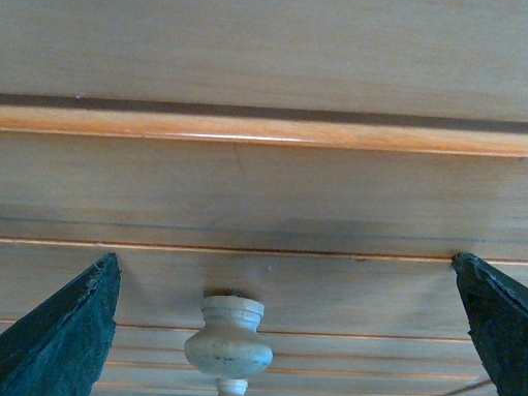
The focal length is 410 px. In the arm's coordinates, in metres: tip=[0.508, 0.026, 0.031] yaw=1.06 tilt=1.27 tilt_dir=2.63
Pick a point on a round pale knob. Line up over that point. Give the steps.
Round pale knob: pixel (228, 340)
Going straight down, the gripper lands at: (281, 263)
Error right in the picture ~ -0.013 m
Error up in the picture ~ -0.011 m
Picture right, in the arm's axes = (cos(yaw), sin(yaw)) = (cos(1.06), sin(1.06)) = (0.489, 0.872)
Picture up, in the arm's axes = (-sin(yaw), cos(yaw)) = (-0.872, 0.489)
Move = error right * picture right + error up * picture up = -0.013 * (0.489, 0.872) + (-0.011) * (-0.872, 0.489) = (0.003, -0.017) m
New position = tip + move = (0.508, 0.026) + (0.003, -0.017) = (0.511, 0.009) m
Length of the move = sqrt(0.003**2 + (-0.017)**2) = 0.017 m
Already lined up (within 0.02 m)? 0.017 < 0.02, so yes
